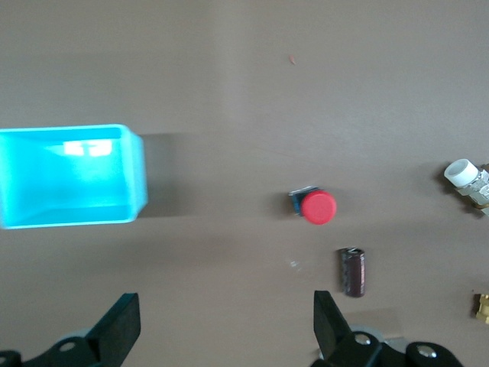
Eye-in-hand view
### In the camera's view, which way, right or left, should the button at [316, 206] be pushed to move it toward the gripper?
left

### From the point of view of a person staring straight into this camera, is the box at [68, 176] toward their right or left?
right

